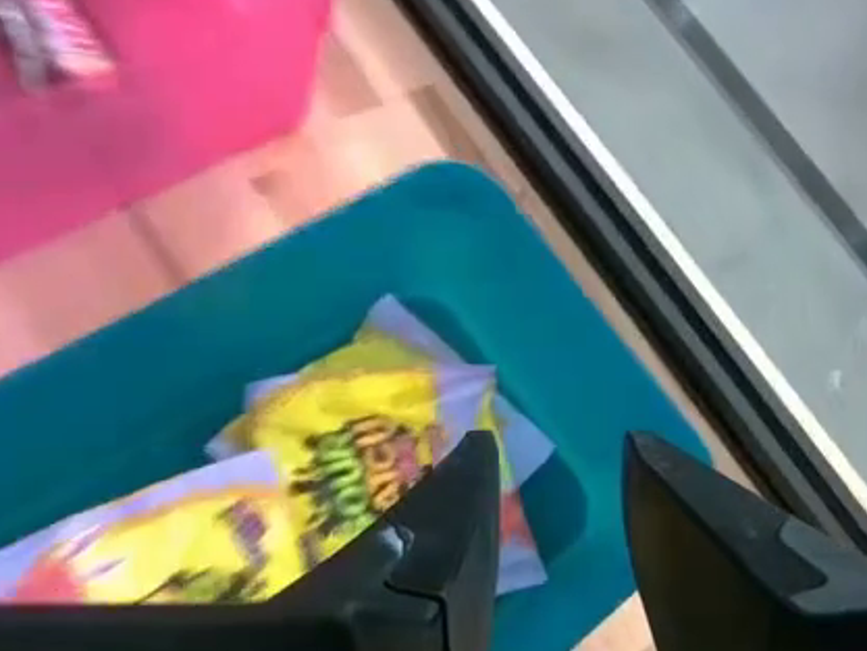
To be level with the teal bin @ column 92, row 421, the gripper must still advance 68 millimetres.
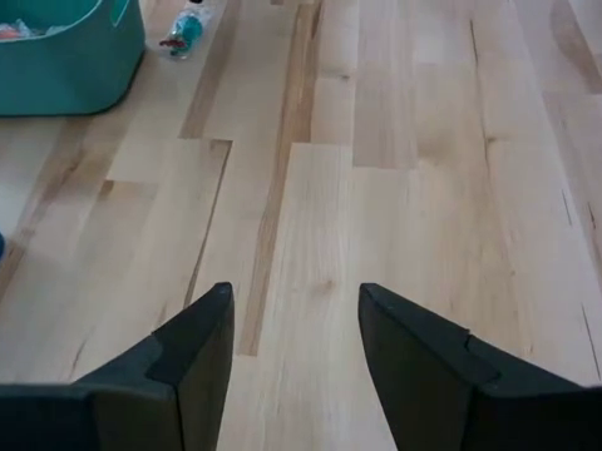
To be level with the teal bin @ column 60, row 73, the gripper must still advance 212 millimetres.
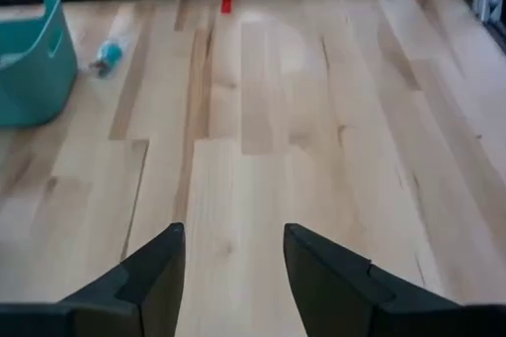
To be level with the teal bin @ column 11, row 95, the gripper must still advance 198 millimetres.
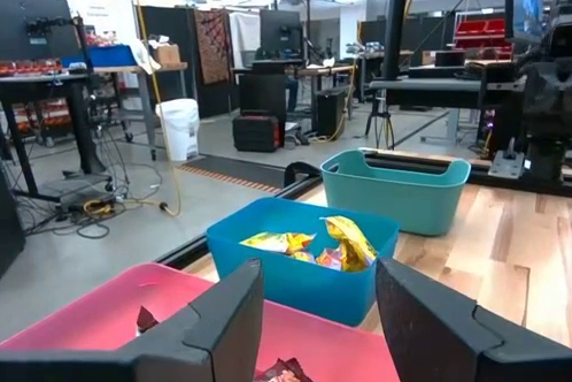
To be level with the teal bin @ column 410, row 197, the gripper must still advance 366 millimetres.
